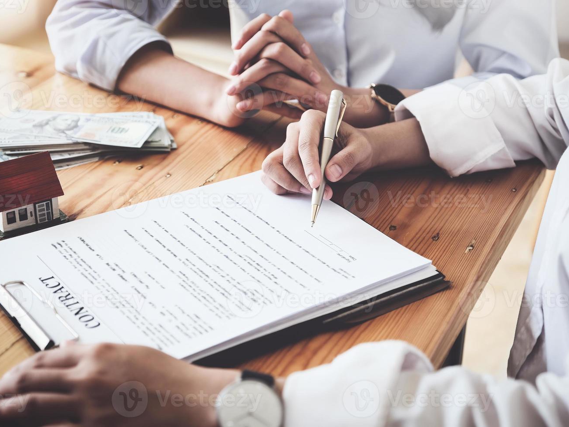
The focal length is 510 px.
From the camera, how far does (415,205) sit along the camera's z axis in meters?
0.76

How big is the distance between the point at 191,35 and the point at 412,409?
2.38 meters

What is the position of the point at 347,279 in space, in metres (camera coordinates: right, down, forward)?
(0.07, 0.07, 0.57)

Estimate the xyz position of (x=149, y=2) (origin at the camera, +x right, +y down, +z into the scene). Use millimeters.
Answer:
(-344, -539, 1289)

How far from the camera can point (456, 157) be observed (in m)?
0.82

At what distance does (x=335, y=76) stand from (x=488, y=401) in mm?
958

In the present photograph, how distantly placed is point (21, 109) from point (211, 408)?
0.73m

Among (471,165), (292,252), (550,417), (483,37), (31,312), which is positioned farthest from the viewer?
(483,37)

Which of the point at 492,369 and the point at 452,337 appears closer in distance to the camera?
the point at 452,337

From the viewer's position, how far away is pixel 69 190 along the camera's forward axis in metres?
0.74

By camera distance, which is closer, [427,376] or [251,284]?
[427,376]

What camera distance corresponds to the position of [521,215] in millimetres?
794

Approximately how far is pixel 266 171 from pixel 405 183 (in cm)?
23

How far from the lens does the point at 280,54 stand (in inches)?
36.3

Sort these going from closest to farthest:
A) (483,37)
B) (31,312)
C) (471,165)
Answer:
(31,312) → (471,165) → (483,37)

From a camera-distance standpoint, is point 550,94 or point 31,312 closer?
point 31,312

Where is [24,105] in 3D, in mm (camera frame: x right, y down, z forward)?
(-492, -205, 951)

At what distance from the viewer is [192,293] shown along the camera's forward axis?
540 mm

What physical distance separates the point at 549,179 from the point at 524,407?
189 centimetres

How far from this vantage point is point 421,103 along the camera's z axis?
868mm

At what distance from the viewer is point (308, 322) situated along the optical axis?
53 centimetres

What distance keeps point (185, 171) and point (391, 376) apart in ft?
1.60

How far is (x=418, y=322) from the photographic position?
54 centimetres
